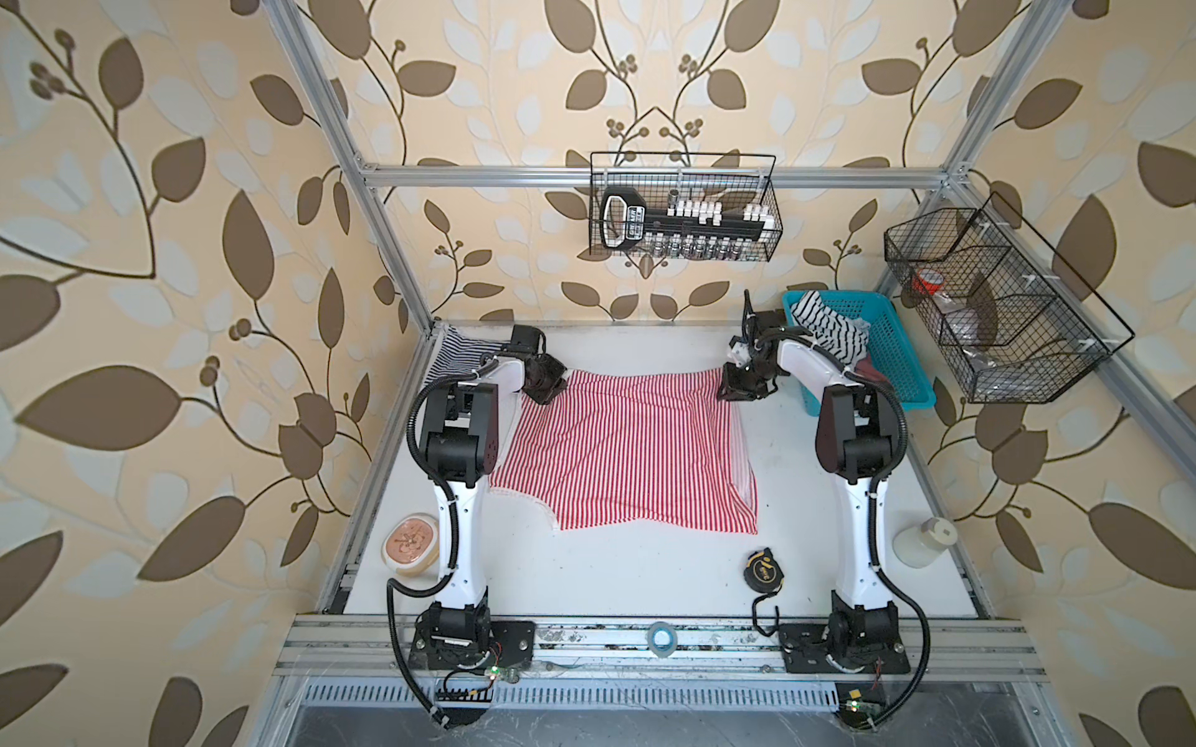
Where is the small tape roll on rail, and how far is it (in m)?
(661, 632), 0.768 m
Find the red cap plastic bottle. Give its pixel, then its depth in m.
(955, 309), 0.707 m
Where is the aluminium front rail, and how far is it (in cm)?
(951, 647), 76.7 cm
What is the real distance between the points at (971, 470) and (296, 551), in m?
1.248
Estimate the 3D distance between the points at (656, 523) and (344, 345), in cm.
70.9
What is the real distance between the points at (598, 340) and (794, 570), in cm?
69.3
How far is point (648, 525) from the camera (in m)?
0.885
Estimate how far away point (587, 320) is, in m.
1.257
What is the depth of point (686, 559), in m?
0.847
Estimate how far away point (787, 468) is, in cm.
96.9
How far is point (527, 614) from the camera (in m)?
0.790
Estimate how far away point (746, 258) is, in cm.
90.9
